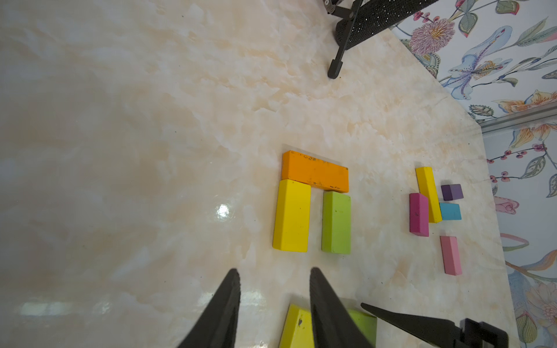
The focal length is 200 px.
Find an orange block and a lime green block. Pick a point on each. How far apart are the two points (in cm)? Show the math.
Orange block: at (315, 170), depth ≈ 20.6 cm
Lime green block: at (336, 223), depth ≈ 20.7 cm
Offset in the image plane ≈ 5.7 cm
Depth offset = 20.7 − 20.6 = 0.1 cm
Straight-line distance = √(offset in the image plane² + depth offset²) = √(5.7² + 0.1²) = 5.7 cm
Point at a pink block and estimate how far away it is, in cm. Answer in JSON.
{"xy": [450, 255], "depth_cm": 34.0}
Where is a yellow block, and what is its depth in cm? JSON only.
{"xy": [292, 215], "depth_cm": 18.0}
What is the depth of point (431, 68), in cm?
51.7
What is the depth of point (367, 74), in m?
0.323
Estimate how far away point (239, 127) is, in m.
0.184
